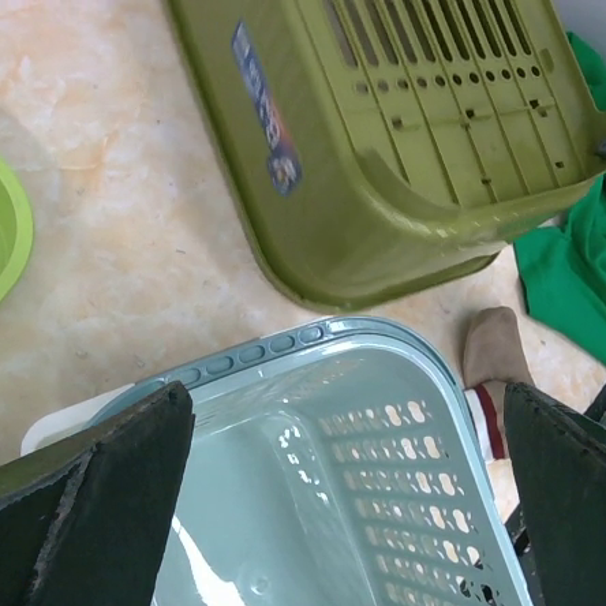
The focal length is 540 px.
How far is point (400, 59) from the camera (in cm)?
35.2
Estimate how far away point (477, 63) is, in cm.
37.9
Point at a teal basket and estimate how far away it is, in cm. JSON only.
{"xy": [298, 339], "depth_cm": 24.5}
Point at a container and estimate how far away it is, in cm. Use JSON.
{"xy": [407, 137], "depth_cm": 34.0}
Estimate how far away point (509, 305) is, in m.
0.539
